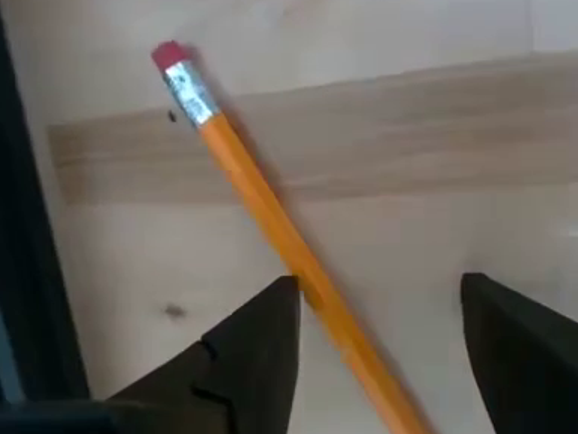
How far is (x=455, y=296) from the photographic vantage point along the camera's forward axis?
115mm

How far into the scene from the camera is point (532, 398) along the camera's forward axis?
0.073 m

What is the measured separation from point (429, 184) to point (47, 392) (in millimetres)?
125

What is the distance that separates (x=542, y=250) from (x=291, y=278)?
57 millimetres

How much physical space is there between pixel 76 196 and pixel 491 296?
11.6cm

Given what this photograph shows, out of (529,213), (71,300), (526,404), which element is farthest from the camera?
(71,300)

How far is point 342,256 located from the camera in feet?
0.402

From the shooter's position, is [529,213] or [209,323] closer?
[529,213]

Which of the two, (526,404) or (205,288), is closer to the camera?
(526,404)

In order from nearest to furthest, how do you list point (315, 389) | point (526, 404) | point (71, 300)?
point (526, 404)
point (315, 389)
point (71, 300)

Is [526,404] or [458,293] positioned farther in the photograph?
[458,293]

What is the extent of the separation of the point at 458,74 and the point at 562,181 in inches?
1.27

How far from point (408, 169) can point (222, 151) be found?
0.149ft

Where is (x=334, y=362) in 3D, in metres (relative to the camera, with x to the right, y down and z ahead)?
(0.013, 0.039, 0.132)

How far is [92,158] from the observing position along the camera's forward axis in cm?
14.0

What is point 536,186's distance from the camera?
102mm

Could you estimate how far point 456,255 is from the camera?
0.113 metres

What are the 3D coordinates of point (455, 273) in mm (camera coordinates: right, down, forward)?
(40, 13, 114)

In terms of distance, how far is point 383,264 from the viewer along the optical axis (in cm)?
11.9

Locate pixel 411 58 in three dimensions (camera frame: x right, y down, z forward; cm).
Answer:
(2.7, -3.5, 10.4)

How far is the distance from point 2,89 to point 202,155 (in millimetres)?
53

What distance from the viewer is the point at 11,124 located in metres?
0.133

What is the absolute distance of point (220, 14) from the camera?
0.381ft
